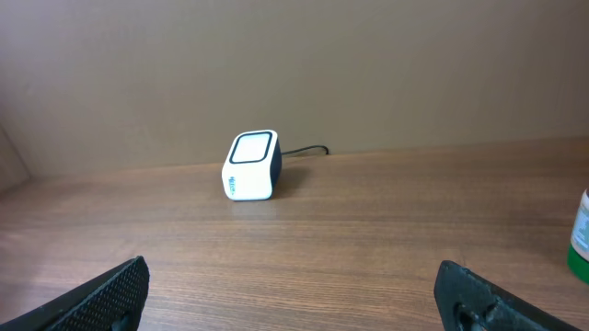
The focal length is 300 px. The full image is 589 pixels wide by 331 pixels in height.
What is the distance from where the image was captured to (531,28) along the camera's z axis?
1.525 feet

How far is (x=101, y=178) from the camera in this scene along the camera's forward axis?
76.2 cm

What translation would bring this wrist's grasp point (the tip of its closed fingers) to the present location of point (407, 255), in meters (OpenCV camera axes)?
(0.134, 0.070, 0.250)

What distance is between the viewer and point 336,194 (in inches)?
19.27

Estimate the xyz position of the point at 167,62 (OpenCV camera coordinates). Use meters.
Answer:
(-0.262, -0.215, 0.624)

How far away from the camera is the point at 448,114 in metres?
0.551

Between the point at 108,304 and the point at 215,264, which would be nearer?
the point at 108,304

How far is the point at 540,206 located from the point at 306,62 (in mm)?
425

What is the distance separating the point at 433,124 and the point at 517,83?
0.479 feet

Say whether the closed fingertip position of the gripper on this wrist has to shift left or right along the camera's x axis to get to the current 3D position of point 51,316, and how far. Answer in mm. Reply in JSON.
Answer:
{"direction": "left", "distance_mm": 48}

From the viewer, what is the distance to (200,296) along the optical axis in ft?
1.133

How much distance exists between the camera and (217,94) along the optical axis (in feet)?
2.081

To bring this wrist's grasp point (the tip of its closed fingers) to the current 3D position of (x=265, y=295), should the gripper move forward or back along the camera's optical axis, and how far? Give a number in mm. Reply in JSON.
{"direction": "forward", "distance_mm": 234}

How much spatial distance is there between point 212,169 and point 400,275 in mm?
483

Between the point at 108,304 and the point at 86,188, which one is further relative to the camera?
the point at 86,188

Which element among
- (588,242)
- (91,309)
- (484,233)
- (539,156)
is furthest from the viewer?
(539,156)

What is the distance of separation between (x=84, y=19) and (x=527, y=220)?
852mm

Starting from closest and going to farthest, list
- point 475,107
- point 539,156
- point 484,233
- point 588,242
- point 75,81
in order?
point 588,242, point 484,233, point 539,156, point 475,107, point 75,81

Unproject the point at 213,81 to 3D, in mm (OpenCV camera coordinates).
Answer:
(-162, -174, 622)

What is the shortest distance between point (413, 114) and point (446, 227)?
10.31 inches

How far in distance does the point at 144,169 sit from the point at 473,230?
728 millimetres

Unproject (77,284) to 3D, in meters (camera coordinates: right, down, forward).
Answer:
(-0.293, 0.164, 0.404)

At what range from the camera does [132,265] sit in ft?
0.285

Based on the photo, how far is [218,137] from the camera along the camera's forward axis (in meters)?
0.683

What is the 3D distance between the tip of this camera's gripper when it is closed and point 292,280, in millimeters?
266

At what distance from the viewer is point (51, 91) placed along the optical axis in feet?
2.373

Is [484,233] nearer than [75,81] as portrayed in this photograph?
Yes
